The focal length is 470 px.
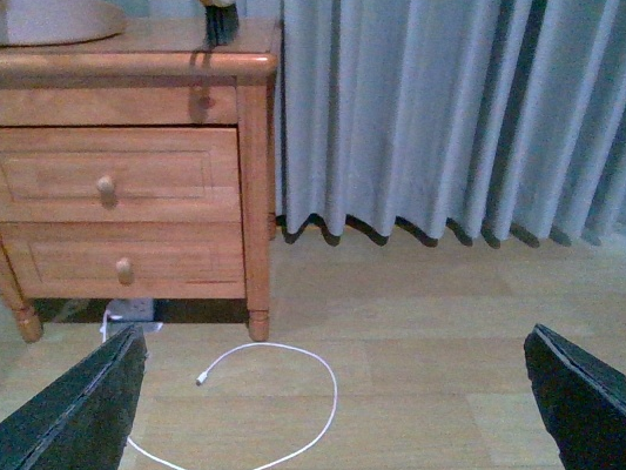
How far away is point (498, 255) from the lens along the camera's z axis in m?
1.146

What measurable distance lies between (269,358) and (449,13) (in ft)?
2.403

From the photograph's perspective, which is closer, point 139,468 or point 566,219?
point 139,468

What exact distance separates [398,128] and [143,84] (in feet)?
1.737

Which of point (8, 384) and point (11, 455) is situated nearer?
point (11, 455)

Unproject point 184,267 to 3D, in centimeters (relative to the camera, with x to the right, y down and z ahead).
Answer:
(-21.0, 5.3, 75.7)

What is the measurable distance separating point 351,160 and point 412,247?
11.28 inches

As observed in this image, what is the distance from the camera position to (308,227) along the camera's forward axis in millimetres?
1254

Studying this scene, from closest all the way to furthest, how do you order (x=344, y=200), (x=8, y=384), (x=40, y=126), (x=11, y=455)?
(x=11, y=455), (x=40, y=126), (x=8, y=384), (x=344, y=200)

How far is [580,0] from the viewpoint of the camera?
0.890 meters

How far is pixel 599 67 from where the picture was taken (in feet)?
3.032

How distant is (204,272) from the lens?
2.504 feet

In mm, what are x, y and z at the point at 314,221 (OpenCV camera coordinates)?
(2, -37, 1279)

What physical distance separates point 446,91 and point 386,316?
1.546 ft

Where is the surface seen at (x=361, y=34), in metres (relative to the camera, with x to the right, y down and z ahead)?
(0.092, -0.387, 0.906)

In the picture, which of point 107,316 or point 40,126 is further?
point 107,316

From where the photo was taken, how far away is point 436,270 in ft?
3.598

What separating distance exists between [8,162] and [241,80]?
14.15 inches

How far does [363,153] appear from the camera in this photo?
103.6cm

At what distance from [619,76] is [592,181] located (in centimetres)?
22.0

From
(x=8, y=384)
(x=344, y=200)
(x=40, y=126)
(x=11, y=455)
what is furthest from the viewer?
(x=344, y=200)

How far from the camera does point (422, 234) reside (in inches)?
45.94

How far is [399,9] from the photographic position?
891 millimetres
